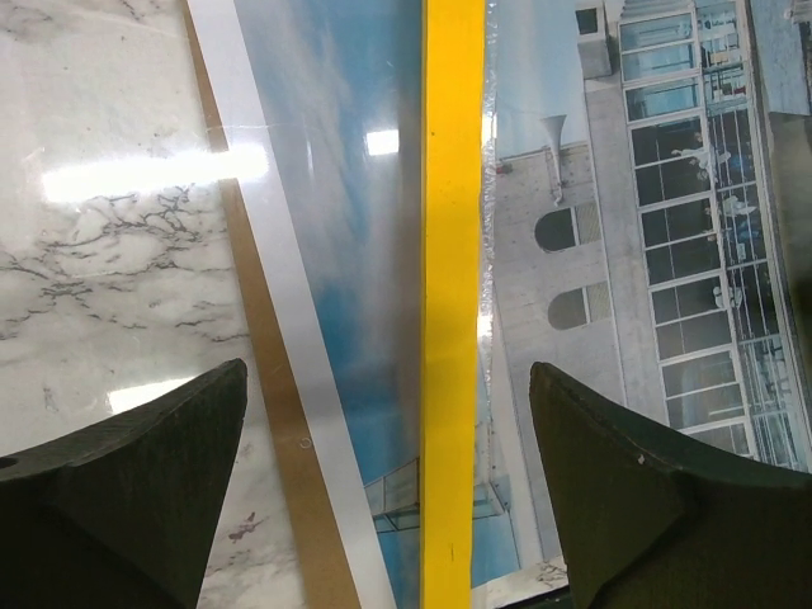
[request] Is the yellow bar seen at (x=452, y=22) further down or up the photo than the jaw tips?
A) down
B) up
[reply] B
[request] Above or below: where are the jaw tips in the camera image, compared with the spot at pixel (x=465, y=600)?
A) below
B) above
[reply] B
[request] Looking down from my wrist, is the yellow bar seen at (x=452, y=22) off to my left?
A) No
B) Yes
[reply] A
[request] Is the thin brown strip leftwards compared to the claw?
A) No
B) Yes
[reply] B
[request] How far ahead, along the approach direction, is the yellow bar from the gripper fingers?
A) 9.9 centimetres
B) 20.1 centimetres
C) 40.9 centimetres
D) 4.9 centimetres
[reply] A
